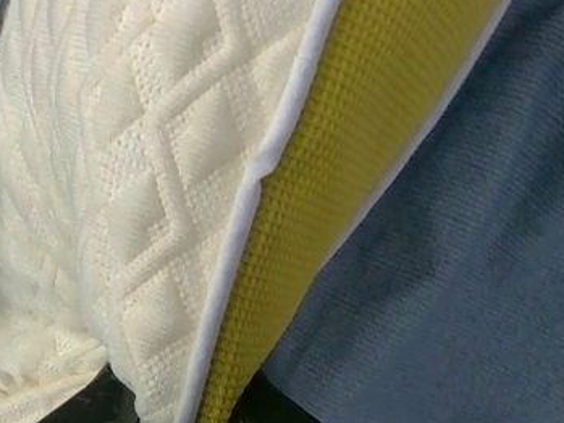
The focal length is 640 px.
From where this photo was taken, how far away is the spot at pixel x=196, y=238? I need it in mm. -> 101 mm
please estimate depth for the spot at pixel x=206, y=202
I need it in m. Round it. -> 0.10 m
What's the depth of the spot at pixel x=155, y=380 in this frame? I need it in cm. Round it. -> 10 cm
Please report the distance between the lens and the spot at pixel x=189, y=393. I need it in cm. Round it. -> 10 cm
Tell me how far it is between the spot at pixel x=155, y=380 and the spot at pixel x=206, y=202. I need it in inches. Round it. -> 1 in
